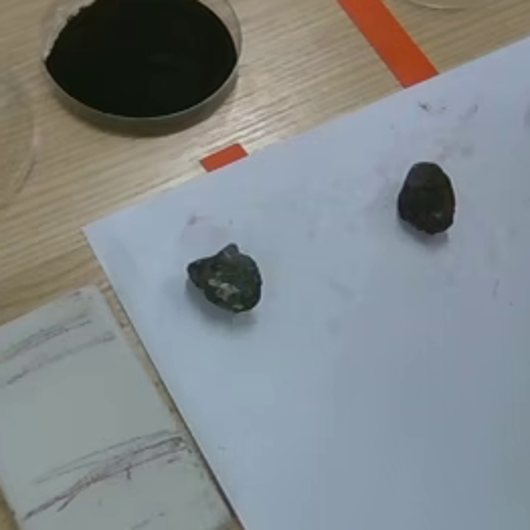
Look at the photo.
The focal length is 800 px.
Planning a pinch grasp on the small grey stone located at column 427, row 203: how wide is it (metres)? 0.022 m.
